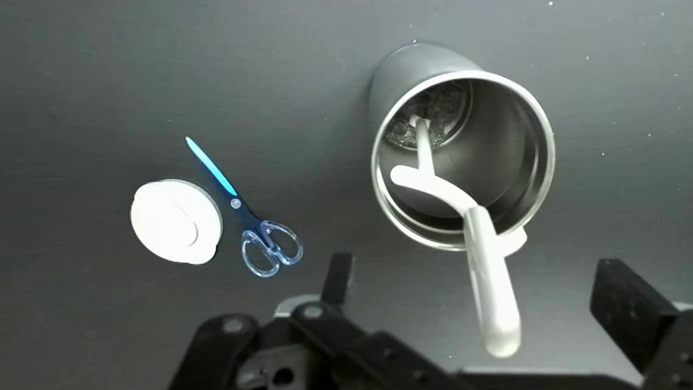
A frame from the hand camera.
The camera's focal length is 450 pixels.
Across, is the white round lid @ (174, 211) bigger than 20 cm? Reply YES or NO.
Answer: NO
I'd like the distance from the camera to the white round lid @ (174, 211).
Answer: 17.3 in
